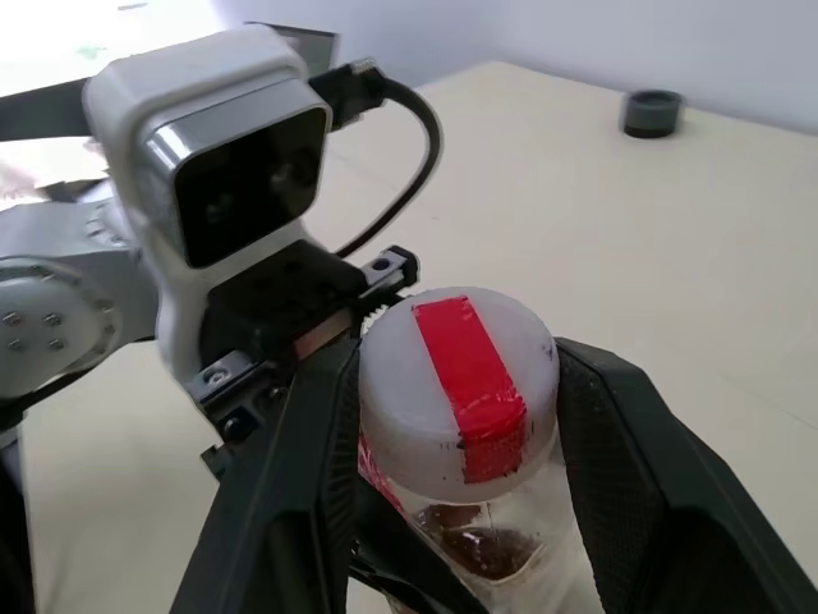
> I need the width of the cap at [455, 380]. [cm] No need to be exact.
Looks like 3cm.
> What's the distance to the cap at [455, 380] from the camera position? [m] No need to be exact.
0.09m.
